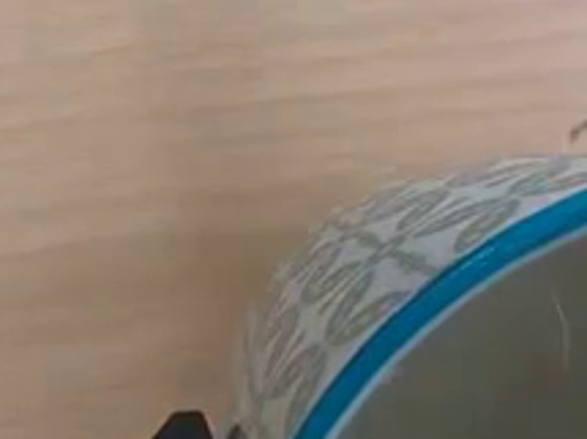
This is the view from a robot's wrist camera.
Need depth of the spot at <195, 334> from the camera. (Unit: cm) 18.3
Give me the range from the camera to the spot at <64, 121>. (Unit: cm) 18.1
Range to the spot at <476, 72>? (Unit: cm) 20.4
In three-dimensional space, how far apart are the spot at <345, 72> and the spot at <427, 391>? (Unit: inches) 3.5
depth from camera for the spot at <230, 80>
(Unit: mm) 190
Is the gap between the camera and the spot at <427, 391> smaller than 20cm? yes
